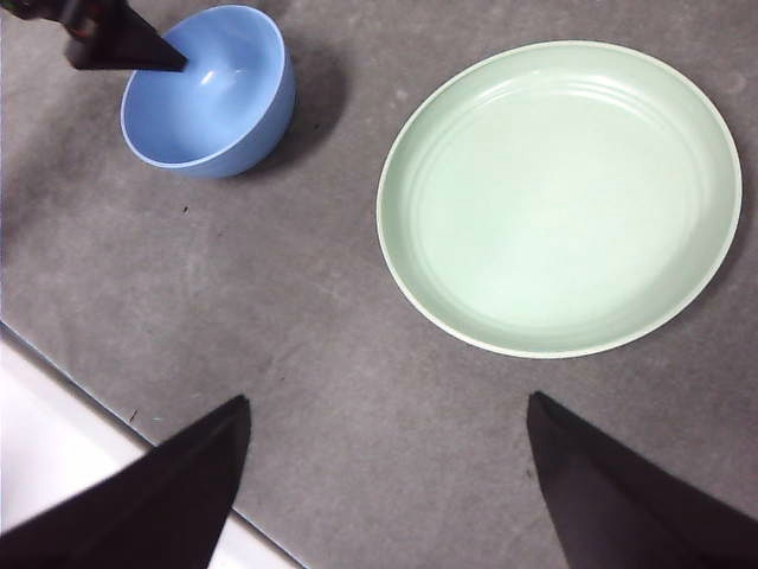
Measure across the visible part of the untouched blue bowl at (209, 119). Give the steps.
Actual span ≈ 13.0 cm
Opposite edges: (124, 91), (294, 91)
Apparent span = 294 - 124 = 170 px
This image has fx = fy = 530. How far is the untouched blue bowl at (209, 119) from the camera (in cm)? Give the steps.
Depth = focal length * actual span / apparent span = 530 * 13.0 / 170 = 40.5 cm
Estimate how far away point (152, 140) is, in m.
0.392
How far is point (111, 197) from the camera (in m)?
0.447
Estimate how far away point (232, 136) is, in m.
0.422
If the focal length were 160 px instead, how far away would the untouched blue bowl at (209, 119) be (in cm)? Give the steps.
Depth = focal length * actual span / apparent span = 160 * 13.0 / 170 = 12.2 cm
